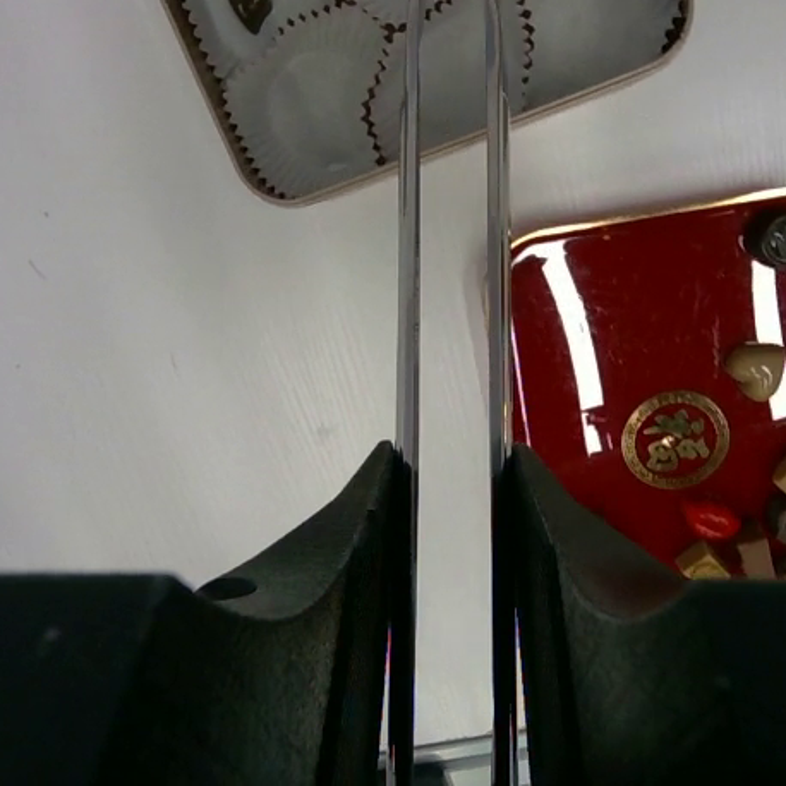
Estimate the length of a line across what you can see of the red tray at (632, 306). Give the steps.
Actual size ~ 18.1 cm
Edges: (683, 208), (683, 551)
Apparent size = 551 - 208 = 343 px
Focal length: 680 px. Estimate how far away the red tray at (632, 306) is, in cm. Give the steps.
Distance = focal length * actual size / apparent size = 680 * 18.1 / 343 = 35.9 cm
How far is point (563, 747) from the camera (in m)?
0.07
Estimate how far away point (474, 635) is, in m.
0.39
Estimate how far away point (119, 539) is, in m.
0.39
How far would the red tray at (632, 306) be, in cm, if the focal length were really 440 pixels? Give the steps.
Distance = focal length * actual size / apparent size = 440 * 18.1 / 343 = 23.2 cm
